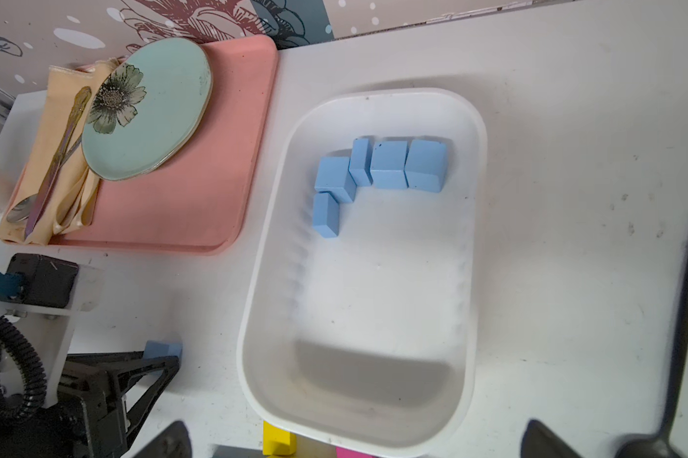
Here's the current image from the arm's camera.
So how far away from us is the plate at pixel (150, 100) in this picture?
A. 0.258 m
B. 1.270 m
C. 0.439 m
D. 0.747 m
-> C
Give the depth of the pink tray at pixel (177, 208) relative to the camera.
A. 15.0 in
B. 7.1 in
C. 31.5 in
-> A
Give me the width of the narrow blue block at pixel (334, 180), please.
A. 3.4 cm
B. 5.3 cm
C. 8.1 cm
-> A
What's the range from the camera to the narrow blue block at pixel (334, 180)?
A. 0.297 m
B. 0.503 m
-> A
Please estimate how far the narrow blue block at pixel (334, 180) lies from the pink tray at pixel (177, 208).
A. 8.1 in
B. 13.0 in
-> A
